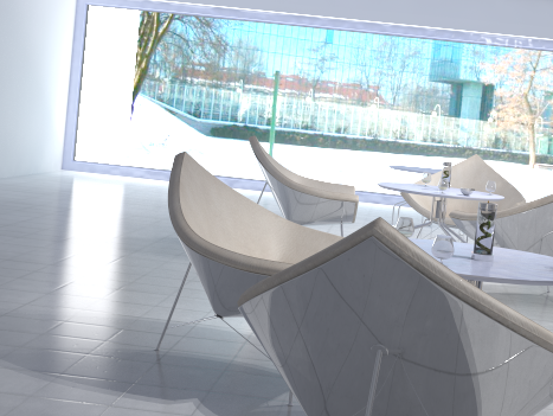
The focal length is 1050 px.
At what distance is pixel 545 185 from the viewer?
42.9 ft

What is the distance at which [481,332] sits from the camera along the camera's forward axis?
2.15 metres

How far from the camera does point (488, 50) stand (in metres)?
13.0

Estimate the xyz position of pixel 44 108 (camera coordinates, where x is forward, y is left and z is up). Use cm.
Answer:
(1134, 246, 106)

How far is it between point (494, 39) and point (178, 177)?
8264 mm

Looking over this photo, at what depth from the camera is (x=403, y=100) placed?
13.2 meters

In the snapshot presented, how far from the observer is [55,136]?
38.6 ft

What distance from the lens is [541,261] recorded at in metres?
3.50

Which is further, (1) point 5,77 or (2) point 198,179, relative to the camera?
(1) point 5,77

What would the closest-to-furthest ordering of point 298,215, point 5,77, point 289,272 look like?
point 289,272
point 298,215
point 5,77

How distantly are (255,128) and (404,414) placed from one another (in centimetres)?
1126

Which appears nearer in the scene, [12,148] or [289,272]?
[289,272]

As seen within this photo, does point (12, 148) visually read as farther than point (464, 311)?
Yes

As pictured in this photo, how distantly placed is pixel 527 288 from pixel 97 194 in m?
4.56

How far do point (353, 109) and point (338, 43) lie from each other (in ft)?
2.83

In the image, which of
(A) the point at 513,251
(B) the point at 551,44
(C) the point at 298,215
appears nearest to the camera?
(A) the point at 513,251

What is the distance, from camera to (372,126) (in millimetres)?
13286

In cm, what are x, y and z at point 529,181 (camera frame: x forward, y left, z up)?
(1309, -320, 33)

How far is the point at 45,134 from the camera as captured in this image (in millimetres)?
11476

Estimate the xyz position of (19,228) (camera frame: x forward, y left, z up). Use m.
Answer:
(7.01, 1.67, -0.13)

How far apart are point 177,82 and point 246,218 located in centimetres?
968

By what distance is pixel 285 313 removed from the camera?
2.34m

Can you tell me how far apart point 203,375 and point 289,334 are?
1415 mm
